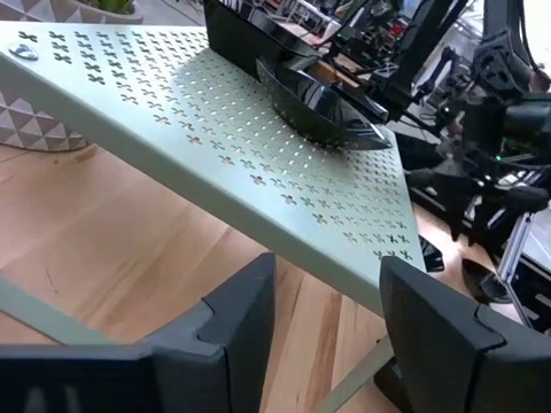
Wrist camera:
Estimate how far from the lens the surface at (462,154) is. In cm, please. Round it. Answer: The surface at (462,154) appears at a camera distance of 50 cm.
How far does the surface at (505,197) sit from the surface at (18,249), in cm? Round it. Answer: The segment joining the surface at (18,249) and the surface at (505,197) has a length of 53 cm.
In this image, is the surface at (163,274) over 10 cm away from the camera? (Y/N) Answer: Y.
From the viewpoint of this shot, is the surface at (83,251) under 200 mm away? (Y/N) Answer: N.
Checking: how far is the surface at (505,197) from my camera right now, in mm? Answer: In this image, the depth of the surface at (505,197) is roughly 483 mm.
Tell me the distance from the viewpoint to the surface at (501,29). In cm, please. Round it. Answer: The camera is separated from the surface at (501,29) by 48 cm.
